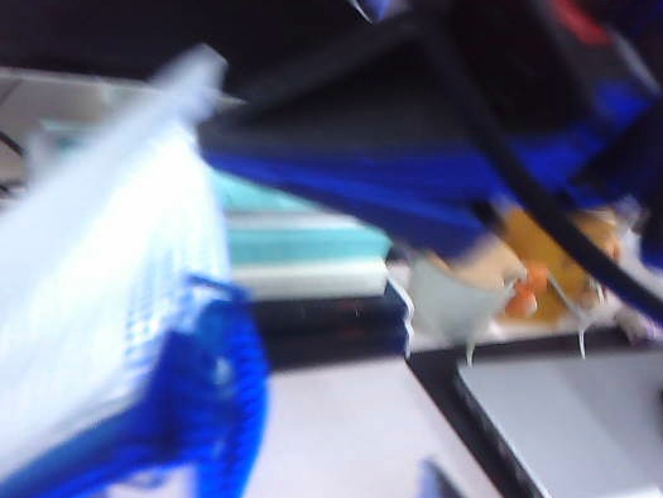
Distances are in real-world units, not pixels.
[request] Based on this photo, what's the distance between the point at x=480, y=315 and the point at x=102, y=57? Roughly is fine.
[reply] Around 37 centimeters, point to point.
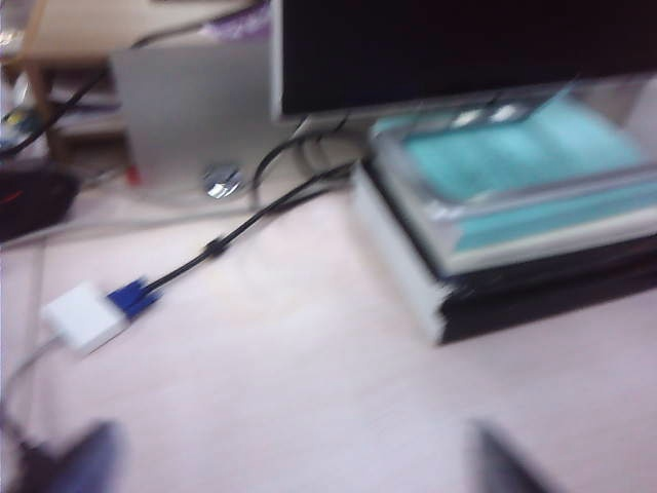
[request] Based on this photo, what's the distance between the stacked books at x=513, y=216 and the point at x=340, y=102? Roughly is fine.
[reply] Around 18 centimeters, point to point.
